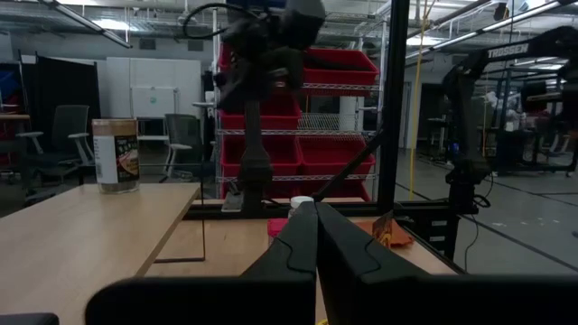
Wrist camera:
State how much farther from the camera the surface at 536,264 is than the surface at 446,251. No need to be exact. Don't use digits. One hundred thirty-six centimetres
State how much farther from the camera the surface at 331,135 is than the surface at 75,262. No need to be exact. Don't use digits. Two hundred centimetres
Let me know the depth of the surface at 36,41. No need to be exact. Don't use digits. Four hundred thirty-seven centimetres
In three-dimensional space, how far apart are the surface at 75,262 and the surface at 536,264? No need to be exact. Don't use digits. Two hundred ninety centimetres
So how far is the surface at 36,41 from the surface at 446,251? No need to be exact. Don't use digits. Five hundred ninety-six centimetres
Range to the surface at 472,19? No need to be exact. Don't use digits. Four hundred fifty centimetres
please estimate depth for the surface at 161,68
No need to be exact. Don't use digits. Four hundred fifty centimetres
